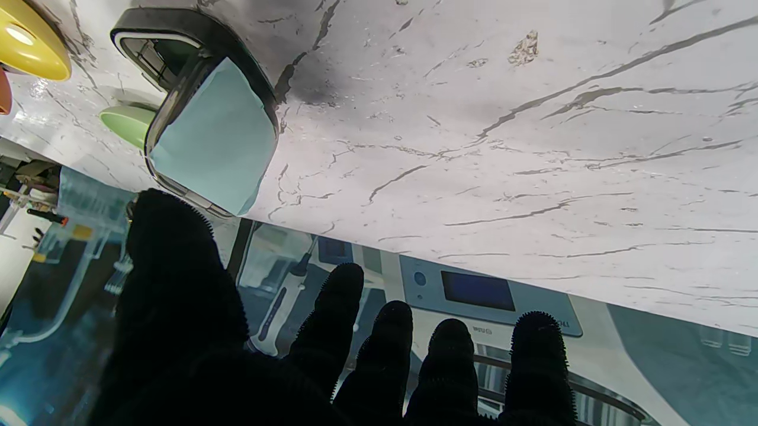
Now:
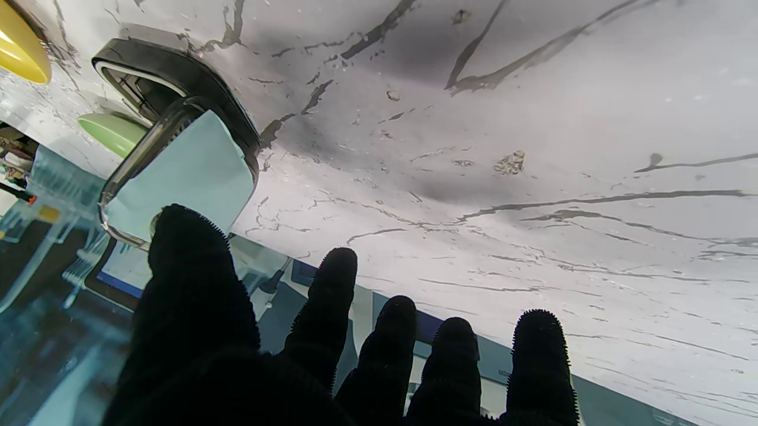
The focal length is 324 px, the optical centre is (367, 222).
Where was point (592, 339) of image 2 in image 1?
[629, 252]
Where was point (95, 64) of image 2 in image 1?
[113, 37]
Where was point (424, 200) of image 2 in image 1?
[443, 122]
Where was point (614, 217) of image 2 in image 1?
[635, 87]
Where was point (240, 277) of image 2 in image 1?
[268, 265]
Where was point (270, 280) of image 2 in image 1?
[299, 264]
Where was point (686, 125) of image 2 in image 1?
out of view
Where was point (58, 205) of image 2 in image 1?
[89, 223]
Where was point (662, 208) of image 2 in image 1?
[683, 61]
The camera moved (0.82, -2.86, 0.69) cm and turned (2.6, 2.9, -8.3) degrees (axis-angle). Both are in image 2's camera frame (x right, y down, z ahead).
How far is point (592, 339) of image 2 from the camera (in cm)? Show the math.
Same point in image 1: (629, 252)
Lens distortion: small
Corrected for the turn = (629, 252) rotated by (-2.6, -2.9, 8.3) degrees = (597, 301)
Parallax in y = 301 - 339 = -38 px
Pixels from centre = 301 - 222 = 79 px
Depth = (focal length * move down - pixels from centre * move ahead) / parallax = (324 * (-2.86) - 79 * 0.69) / (-38) = (-926.64 - 54.51) / (-38) = -981.15 / (-38) = 25.8 cm
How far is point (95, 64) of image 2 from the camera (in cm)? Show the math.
Same point in image 1: (113, 37)
Lens distortion: small
Corrected for the turn = (113, 37) rotated by (-2.6, -2.9, 8.3) degrees = (122, 13)
Parallax in y = 13 - 64 = -51 px
Pixels from centre = 13 - 222 = -209 px
Depth = (focal length * move down - pixels from centre * move ahead) / parallax = (324 * (-2.86) - (-209) * 0.69) / (-51) = (-926.64 - (-144.21)) / (-51) = -782.43 / (-51) = 15.3 cm
